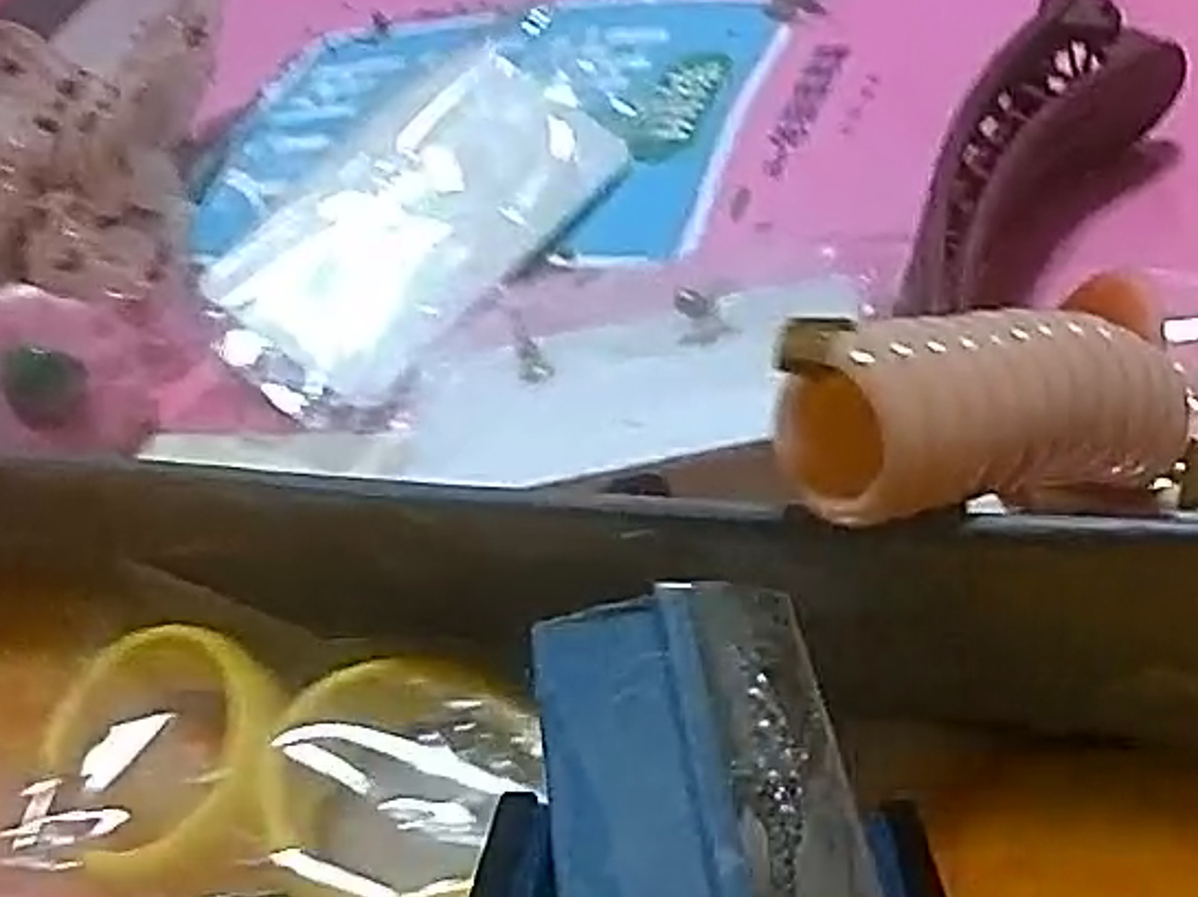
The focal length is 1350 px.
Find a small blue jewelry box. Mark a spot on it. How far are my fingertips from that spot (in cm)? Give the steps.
Where the fingertips would meet: pixel (713, 881), depth ≈ 12.9 cm
Small blue jewelry box: pixel (709, 869), depth ≈ 10.0 cm
Ahead = object depth - fingertip depth = 10.0 - 12.9 = -2.9 cm
Right of the fingertips ≈ -0.1 cm
Down from the fingertips ≈ -0.9 cm
Total distance = √(ahead² + right² + down²) = √((-2.9)² + (-0.1)² + (-0.9)²) = 3.0 cm
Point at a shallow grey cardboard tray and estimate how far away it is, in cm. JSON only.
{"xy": [1159, 639], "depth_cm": 12.7}
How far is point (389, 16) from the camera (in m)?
0.30
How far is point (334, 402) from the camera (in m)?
0.20
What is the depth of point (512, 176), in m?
0.22
